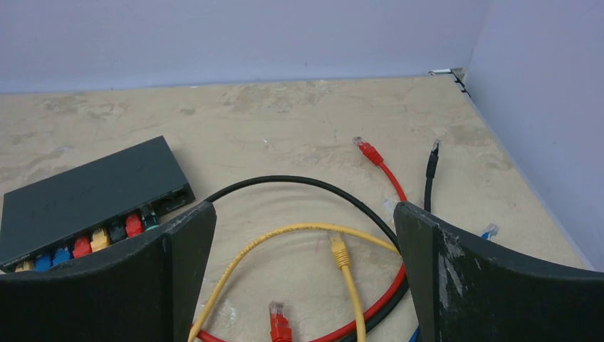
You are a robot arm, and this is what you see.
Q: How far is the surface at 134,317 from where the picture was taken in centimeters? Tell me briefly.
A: The surface at 134,317 sits about 7.9 centimetres away.
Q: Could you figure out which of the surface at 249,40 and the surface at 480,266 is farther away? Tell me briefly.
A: the surface at 249,40
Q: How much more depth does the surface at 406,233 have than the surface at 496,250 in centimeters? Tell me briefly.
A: The gap is 4.6 centimetres.
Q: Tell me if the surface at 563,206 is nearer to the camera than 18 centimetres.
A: No.
